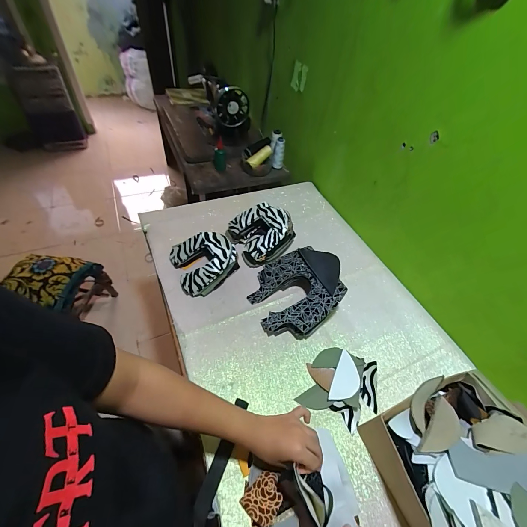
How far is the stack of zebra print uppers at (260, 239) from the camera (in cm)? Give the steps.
Opposite edges: (235, 244), (286, 210)
True size ≈ 17.3 cm
Apparent size = √((286 - 235)² + (244 - 210)²) = 61 px
Focal length ≈ 270 px
Depth = focal length × true size / apparent size = 270 × 17.3 / 61 = 76.6 cm
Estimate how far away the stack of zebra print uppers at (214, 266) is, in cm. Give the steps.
Opposite edges: (180, 283), (237, 254)
True size ≈ 16.6 cm
Apparent size = √((237 - 180)² + (283 - 254)²) = 64 px
Depth = focal length × true size / apparent size = 270 × 16.6 / 64 = 70.0 cm
